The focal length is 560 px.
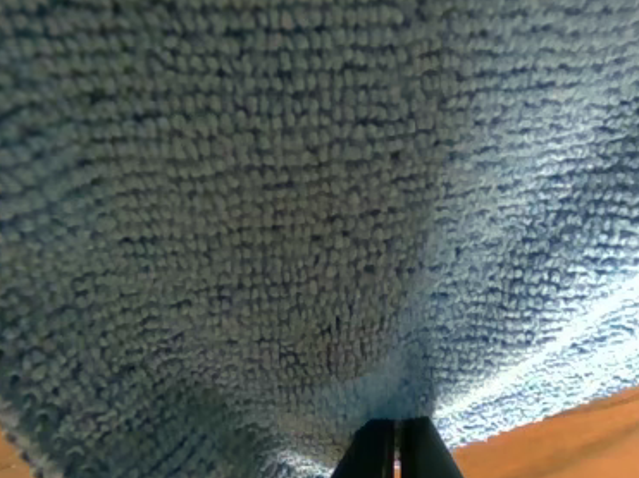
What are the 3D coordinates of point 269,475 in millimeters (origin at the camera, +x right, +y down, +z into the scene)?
(-8, 37, 88)

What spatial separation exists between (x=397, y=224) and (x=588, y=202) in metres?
0.029

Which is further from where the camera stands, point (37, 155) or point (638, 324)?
point (638, 324)

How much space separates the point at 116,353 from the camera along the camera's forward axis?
2.75 inches

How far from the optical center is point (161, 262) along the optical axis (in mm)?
65

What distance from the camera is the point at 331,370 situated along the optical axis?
0.078 m

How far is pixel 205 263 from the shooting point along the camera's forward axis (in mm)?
65

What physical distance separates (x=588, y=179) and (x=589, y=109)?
0.037ft

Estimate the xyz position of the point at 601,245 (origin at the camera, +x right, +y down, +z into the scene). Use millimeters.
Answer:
(41, 1, 76)

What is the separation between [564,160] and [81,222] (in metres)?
0.058

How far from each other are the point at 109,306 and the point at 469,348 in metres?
0.049

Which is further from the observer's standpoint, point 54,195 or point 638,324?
point 638,324

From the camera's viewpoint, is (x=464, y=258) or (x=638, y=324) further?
(x=638, y=324)

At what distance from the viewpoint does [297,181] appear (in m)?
0.062

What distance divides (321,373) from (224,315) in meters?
0.017

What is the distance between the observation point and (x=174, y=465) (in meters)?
0.080

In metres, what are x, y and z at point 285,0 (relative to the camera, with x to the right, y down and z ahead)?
(-0.003, -0.021, 0.051)

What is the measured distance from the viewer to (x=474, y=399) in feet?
0.299

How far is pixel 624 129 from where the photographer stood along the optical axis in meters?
0.070

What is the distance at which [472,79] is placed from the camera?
0.059m

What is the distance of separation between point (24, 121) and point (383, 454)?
0.190 feet
